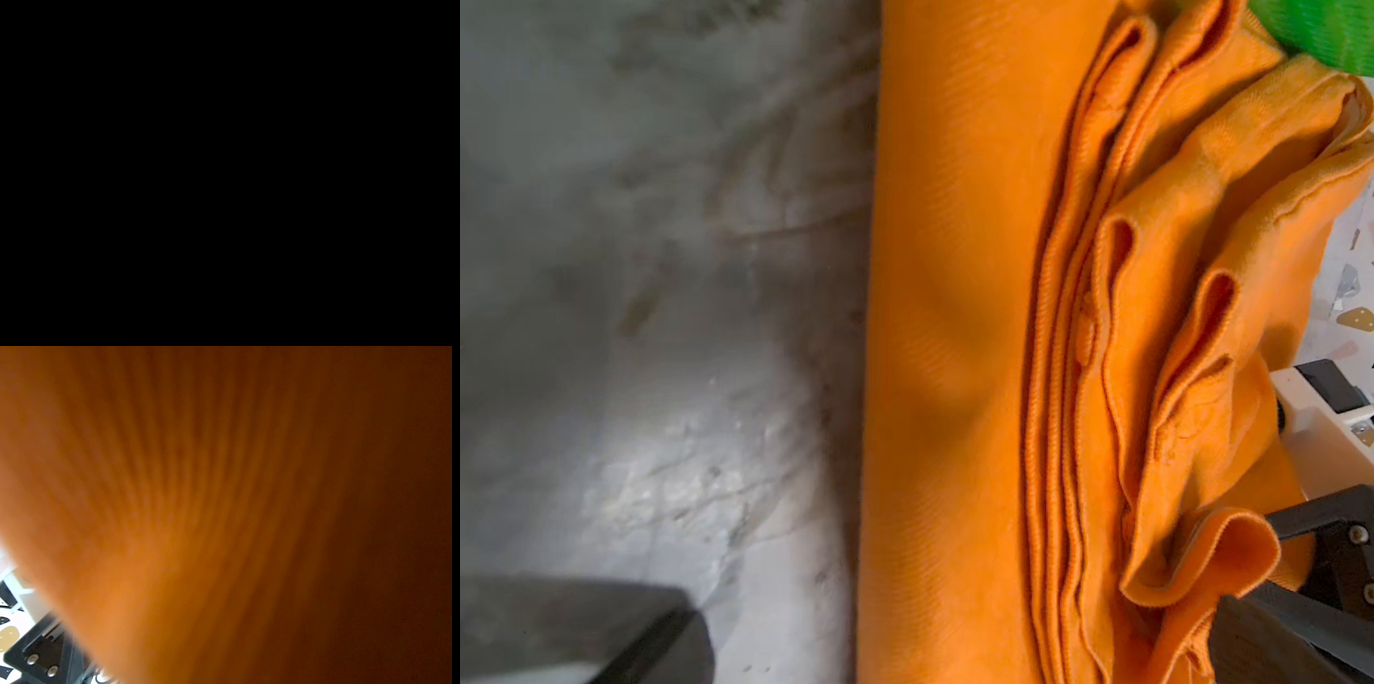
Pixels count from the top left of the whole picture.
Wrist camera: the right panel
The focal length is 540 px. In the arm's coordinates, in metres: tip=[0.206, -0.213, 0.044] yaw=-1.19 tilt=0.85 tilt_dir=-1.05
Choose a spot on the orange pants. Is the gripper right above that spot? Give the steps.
Orange pants: pixel (967, 241)
Going straight down, the gripper lands at: (932, 595)
Offset right in the picture ≈ 0.015 m
Offset up in the picture ≈ 0.060 m
Picture right, in the arm's axes = (cos(yaw), sin(yaw)) = (cos(-1.19), sin(-1.19)) = (0.372, -0.928)
Picture up, in the arm's axes = (-sin(yaw), cos(yaw)) = (0.928, 0.372)
Move = offset right × picture right + offset up × picture up = 0.015 × (0.372, -0.928) + 0.060 × (0.928, 0.372) = (0.061, 0.008) m
Target = tip + move = (0.206, -0.213) + (0.061, 0.008) = (0.267, -0.205) m
Distance to move = √(0.061² + 0.008²) = 0.062 m
Lined up (within 0.02 m)? 0.062 ≥ 0.02, so no
